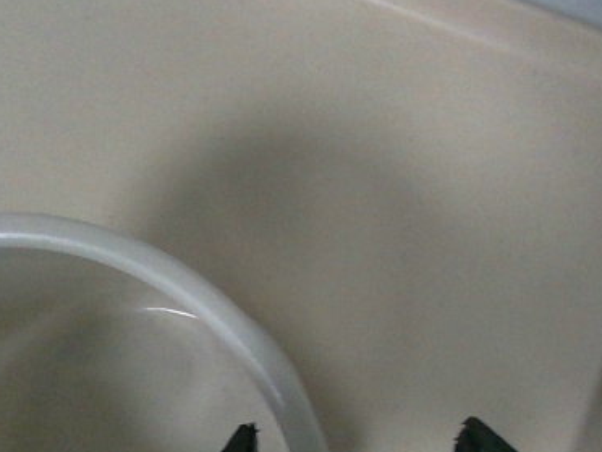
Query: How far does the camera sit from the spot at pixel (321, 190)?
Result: The spot at pixel (321, 190) sits about 17.9 cm away.
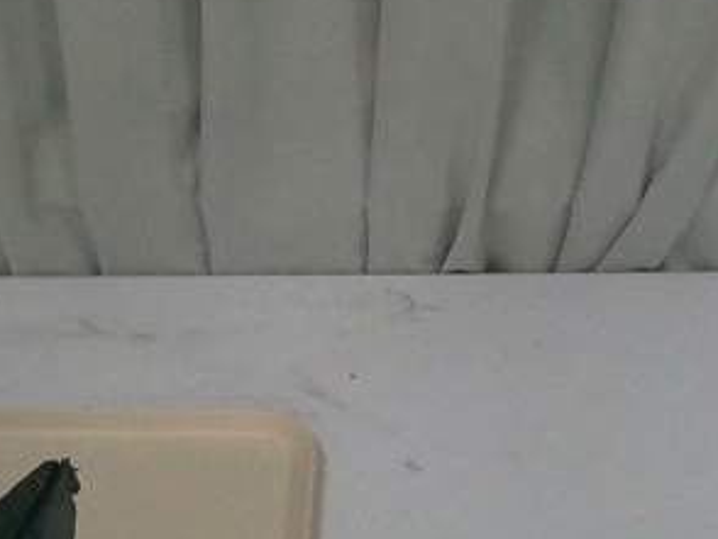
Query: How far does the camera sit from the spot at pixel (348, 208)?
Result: The spot at pixel (348, 208) sits about 59.9 cm away.
